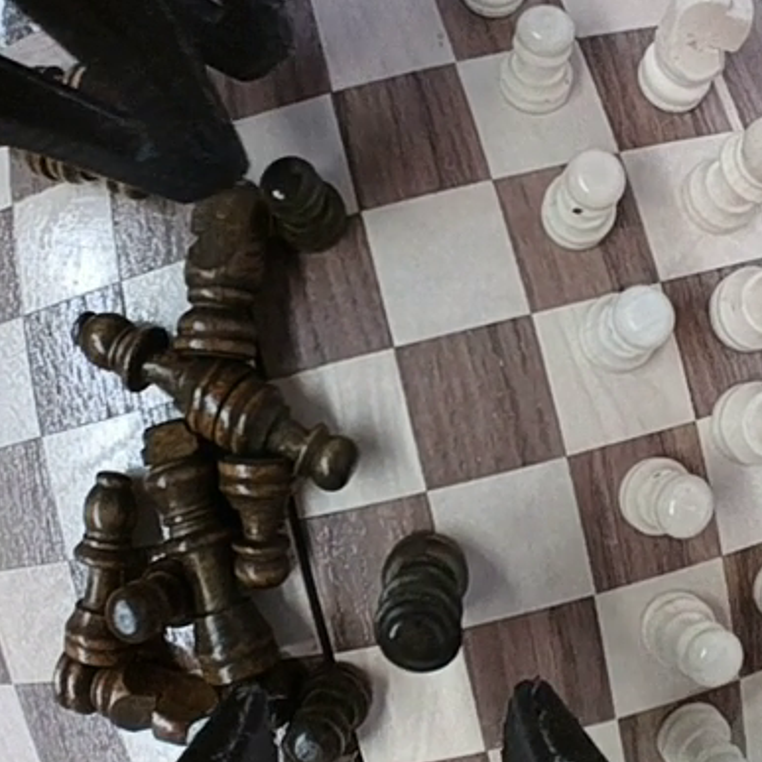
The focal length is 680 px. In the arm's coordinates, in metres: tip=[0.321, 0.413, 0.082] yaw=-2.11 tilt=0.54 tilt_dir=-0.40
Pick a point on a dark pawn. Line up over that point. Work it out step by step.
Dark pawn: pixel (426, 568)
Going straight down, the gripper lands at: (408, 632)
Error right in the image ~ 0.005 m
Error up in the image ~ 0.021 m
Image right, in the arm's axes = (cos(yaw), sin(yaw)) = (cos(-2.11), sin(-2.11)) = (-0.513, -0.858)
Image up, in the arm's axes = (-sin(yaw), cos(yaw)) = (0.858, -0.513)
Move = error right * image right + error up * image up = 0.005 * (-0.513, -0.858) + 0.021 * (0.858, -0.513) = (0.015, -0.015) m
Target = tip + move = (0.321, 0.413) + (0.015, -0.015) = (0.336, 0.398) m
Distance to move = sqrt(0.015**2 + (-0.015)**2) = 0.021 m
Already lined up (within 0.02 m)? 0.021 >= 0.02, so no
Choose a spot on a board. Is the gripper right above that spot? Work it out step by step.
Board: pixel (426, 335)
Going straight down, the gripper lands at: (408, 632)
Error right in the image ~ 0.004 m
Error up in the image ~ 0.063 m
Image right, in the arm's axes = (cos(yaw), sin(yaw)) = (cos(-2.11), sin(-2.11)) = (-0.513, -0.858)
Image up, in the arm's axes = (-sin(yaw), cos(yaw)) = (0.858, -0.513)
Move = error right * image right + error up * image up = 0.004 * (-0.513, -0.858) + 0.063 * (0.858, -0.513) = (0.052, -0.036) m
Target = tip + move = (0.321, 0.413) + (0.052, -0.036) = (0.373, 0.377) m
Distance to move = sqrt(0.052**2 + (-0.036)**2) = 0.063 m
Lined up (within 0.02 m)? 0.063 >= 0.02, so no
